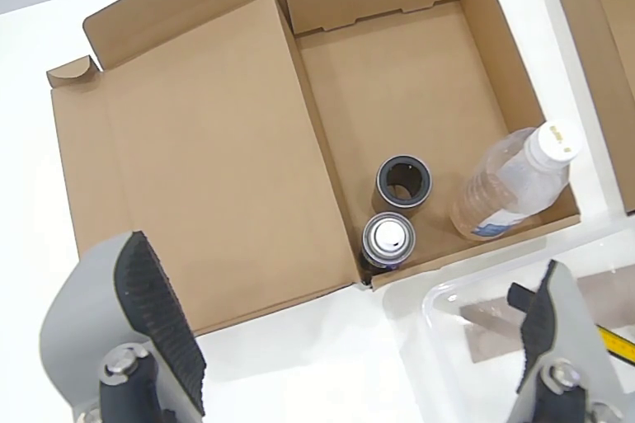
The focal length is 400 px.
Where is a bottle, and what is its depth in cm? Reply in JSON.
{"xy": [522, 174], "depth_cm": 27.8}
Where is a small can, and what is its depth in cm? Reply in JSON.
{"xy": [387, 244], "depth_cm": 32.1}
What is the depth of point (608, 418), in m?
0.084
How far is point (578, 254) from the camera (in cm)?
42.8
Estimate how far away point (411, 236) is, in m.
0.323
